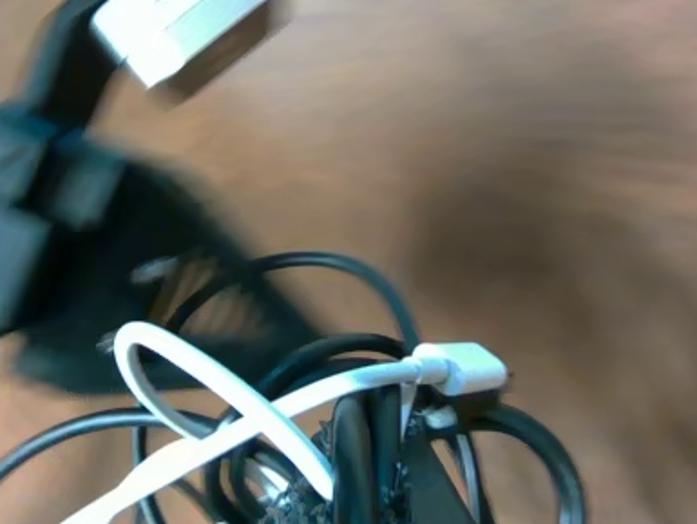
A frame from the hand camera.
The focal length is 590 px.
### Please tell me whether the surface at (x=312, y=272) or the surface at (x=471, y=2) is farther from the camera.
surface at (x=471, y=2)

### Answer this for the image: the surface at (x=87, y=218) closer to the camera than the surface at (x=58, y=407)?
Yes.

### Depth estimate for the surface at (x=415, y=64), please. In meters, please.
0.478

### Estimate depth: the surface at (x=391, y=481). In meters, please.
0.078

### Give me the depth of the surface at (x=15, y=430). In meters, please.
0.505

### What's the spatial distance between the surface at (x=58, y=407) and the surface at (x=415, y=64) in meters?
0.407

